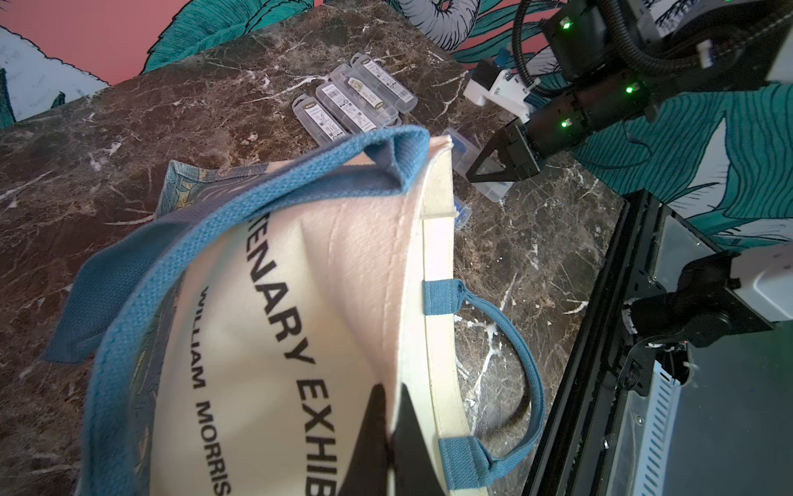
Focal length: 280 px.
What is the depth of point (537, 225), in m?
0.481
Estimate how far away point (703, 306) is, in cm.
32.6
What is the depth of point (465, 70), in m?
0.622
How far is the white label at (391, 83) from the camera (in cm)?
52.1
